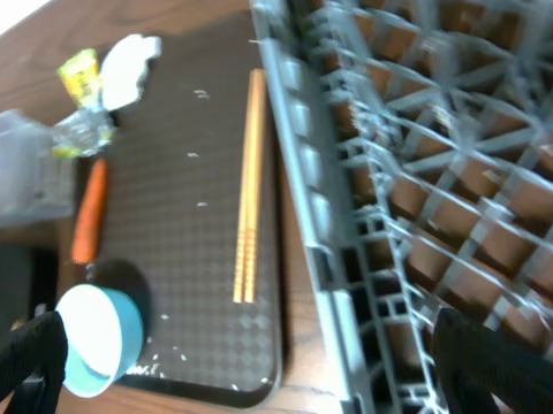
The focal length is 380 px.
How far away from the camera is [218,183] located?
0.402 m

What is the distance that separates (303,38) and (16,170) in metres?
0.368

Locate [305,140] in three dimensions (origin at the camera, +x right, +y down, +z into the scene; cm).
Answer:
(2.1, -4.9, 27.7)

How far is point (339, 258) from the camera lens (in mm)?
271

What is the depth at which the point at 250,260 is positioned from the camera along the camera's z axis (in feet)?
1.223

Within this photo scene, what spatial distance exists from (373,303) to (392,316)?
0.017m

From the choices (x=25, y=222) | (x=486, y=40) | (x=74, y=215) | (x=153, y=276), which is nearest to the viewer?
(x=486, y=40)

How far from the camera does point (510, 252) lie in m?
0.283

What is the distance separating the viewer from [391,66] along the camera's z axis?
0.322 m

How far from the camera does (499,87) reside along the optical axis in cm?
28.6

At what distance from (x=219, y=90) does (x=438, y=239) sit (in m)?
0.272

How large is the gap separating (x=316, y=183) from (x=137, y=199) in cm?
27.0

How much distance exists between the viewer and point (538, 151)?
278 mm

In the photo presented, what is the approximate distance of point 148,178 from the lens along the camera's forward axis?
0.449m

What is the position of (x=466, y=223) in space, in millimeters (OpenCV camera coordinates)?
(145, 13, 296)

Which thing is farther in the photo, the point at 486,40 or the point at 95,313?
the point at 95,313

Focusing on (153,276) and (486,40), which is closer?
(486,40)

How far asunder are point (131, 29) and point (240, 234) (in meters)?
0.334

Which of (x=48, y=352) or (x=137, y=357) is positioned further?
(x=137, y=357)

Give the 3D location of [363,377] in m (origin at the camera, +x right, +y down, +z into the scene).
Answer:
(0.057, 0.112, 0.249)

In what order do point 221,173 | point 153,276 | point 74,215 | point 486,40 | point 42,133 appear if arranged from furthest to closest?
point 74,215 → point 42,133 → point 153,276 → point 221,173 → point 486,40

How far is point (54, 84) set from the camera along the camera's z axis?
22.11 inches

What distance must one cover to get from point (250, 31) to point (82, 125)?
25.6 centimetres
